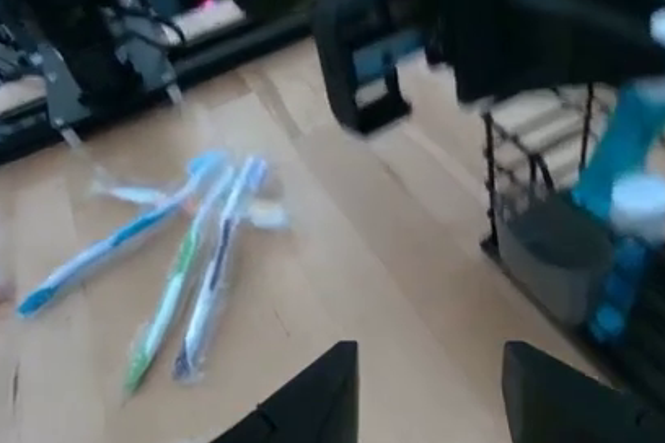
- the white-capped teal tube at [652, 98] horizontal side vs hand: right
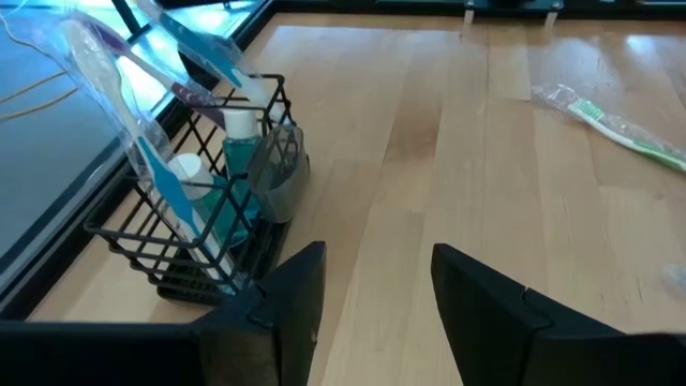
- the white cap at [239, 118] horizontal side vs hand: left
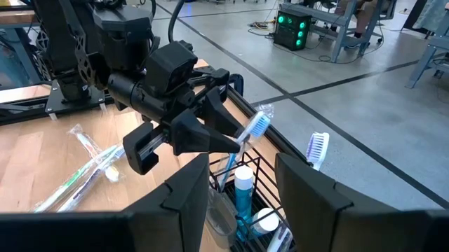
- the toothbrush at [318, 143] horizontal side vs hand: right
